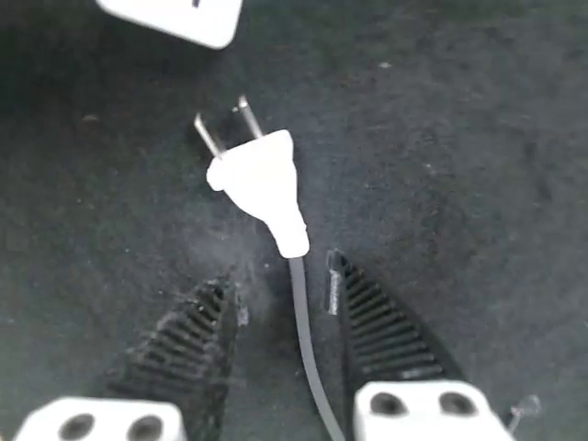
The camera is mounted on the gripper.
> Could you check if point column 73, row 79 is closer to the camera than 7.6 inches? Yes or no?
Yes.
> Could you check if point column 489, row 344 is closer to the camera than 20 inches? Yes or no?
Yes.
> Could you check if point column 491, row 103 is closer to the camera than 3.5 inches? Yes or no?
No.
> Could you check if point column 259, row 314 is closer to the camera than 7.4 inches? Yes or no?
Yes.
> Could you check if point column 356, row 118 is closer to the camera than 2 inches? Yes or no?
No.
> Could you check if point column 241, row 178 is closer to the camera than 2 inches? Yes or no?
No.
